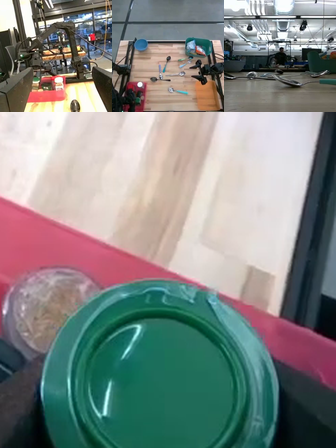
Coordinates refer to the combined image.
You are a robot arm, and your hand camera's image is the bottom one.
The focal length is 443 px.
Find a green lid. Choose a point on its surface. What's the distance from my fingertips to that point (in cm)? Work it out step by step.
Where the fingertips would meet: pixel (143, 369), depth ≈ 11.0 cm
Green lid: pixel (158, 394), depth ≈ 8.1 cm
Ahead = object depth − fingertip depth = 8.1 − 11.0 = -2.9 cm
Right of the fingertips ≈ 0.0 cm
Down from the fingertips ≈ 0.0 cm
Distance = √(ahead² + right² + down²) = √((-2.9)² + 0.0² + 0.0²) = 2.9 cm
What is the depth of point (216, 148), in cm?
24.4
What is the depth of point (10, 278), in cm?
20.1
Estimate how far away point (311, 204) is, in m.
0.25
